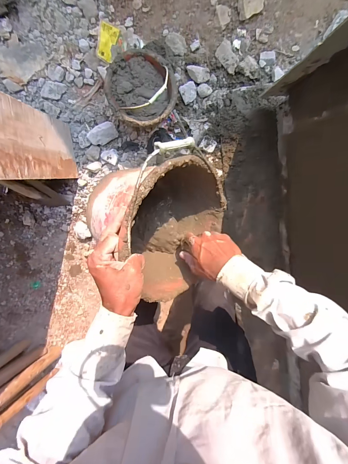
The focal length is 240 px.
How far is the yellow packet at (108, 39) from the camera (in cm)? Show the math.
Edge pixels: (110, 23), (105, 62)
Real size ≈ 18.0 cm
Size in the image = √((110 − 105)² + (62 − 23)²) = 39 px
Depth = focal length × real size ÷ size in the image = 240 × 18.0 ÷ 39 = 110.8 cm
